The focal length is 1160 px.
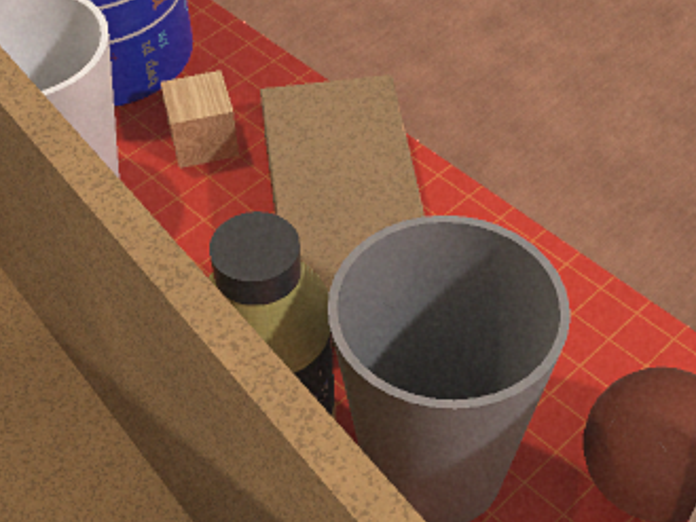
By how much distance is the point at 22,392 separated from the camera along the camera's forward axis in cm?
47.2

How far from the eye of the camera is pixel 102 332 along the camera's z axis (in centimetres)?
38.9

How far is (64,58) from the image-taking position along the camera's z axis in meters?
0.526

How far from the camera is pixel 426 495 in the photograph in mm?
406

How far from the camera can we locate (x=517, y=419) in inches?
14.53

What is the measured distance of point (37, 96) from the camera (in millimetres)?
339
